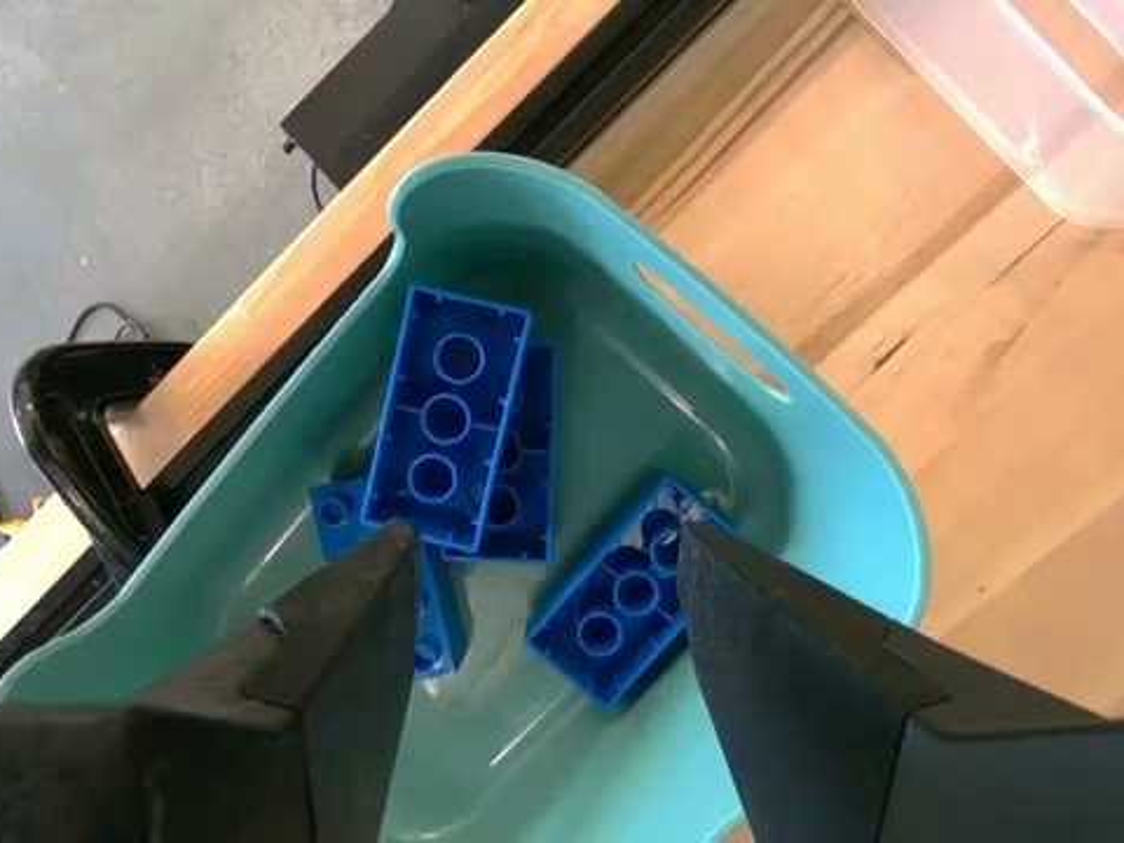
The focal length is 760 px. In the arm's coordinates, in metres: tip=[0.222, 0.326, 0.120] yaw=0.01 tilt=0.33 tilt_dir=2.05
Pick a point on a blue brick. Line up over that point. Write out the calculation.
Blue brick: pixel (518, 525)
Spot straight below the gripper: (591, 468)
Error right in the image ≈ -0.020 m
Error up in the image ≈ -0.015 m
Image right, in the arm's axes = (cos(yaw), sin(yaw)) = (cos(0.01), sin(0.01)) = (1.000, 0.010)
Image up, in the arm's axes = (-sin(yaw), cos(yaw)) = (-0.010, 1.000)
Move = error right * image right + error up * image up = -0.020 * (1.000, 0.010) + (-0.015) * (-0.010, 1.000) = (-0.020, -0.015) m
New position = tip + move = (0.222, 0.326) + (-0.020, -0.015) = (0.202, 0.311) m
Distance to move = sqrt((-0.020)^2 + (-0.015)^2) = 0.025 m
Lined up already (within 0.02 m)? 0.025 >= 0.02, so no
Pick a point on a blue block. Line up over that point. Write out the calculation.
Blue block: pixel (460, 347)
Spot straight below the gripper: (591, 468)
Error right in the image ≈ -0.033 m
Error up in the image ≈ 0.035 m
Image right, in the arm's axes = (cos(yaw), sin(yaw)) = (cos(0.01), sin(0.01)) = (1.000, 0.010)
Image up, in the arm's axes = (-sin(yaw), cos(yaw)) = (-0.010, 1.000)
Move = error right * image right + error up * image up = -0.033 * (1.000, 0.010) + 0.035 * (-0.010, 1.000) = (-0.033, 0.035) m
New position = tip + move = (0.222, 0.326) + (-0.033, 0.035) = (0.189, 0.361) m
Distance to move = sqrt((-0.033)^2 + 0.035^2) = 0.048 m
Lined up already (within 0.02 m)? 0.048 >= 0.02, so no
